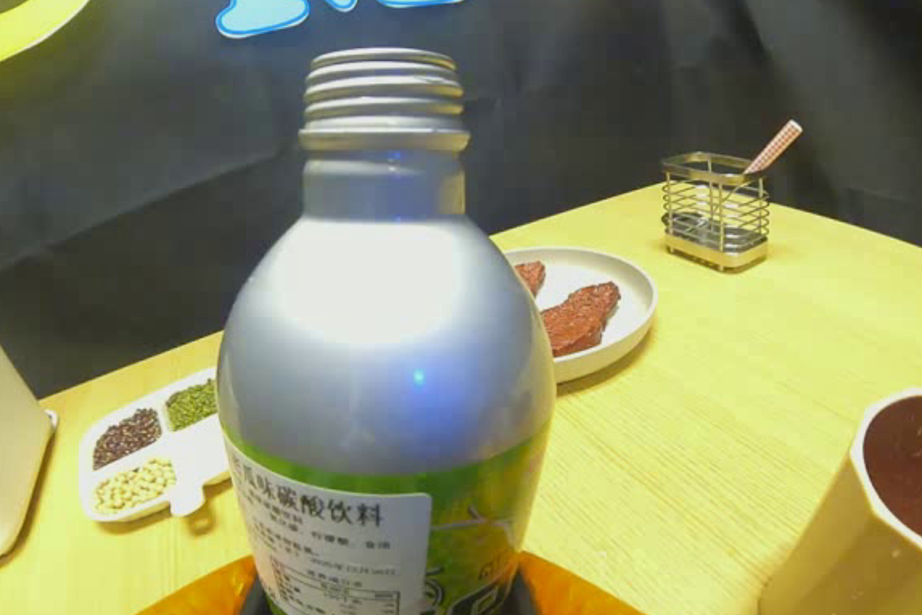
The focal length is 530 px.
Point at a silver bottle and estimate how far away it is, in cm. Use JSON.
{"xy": [385, 364], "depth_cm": 7.5}
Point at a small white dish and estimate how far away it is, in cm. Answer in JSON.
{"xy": [578, 268], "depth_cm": 44.7}
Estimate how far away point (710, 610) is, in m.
0.164
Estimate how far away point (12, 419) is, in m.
0.326
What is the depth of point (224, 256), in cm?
53.8
